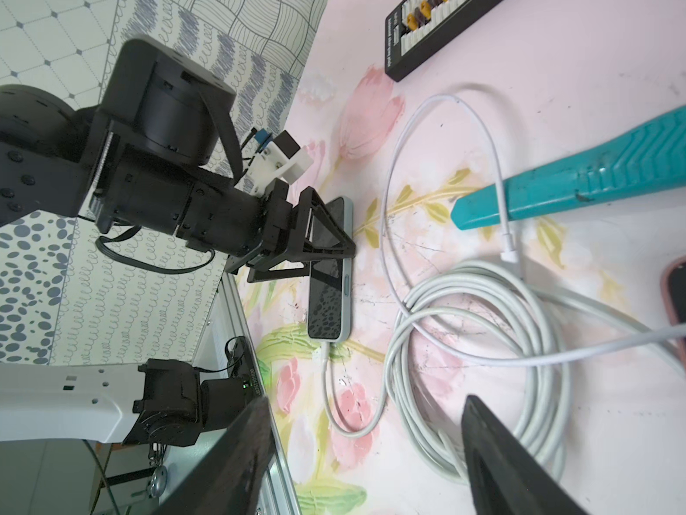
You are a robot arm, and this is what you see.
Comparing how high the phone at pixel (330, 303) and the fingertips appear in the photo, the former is higher.
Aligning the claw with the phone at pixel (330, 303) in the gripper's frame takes 3.6 cm left and 10.5 cm down.
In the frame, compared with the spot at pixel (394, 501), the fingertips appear higher.
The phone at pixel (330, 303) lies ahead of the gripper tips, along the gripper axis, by 19.5 cm.
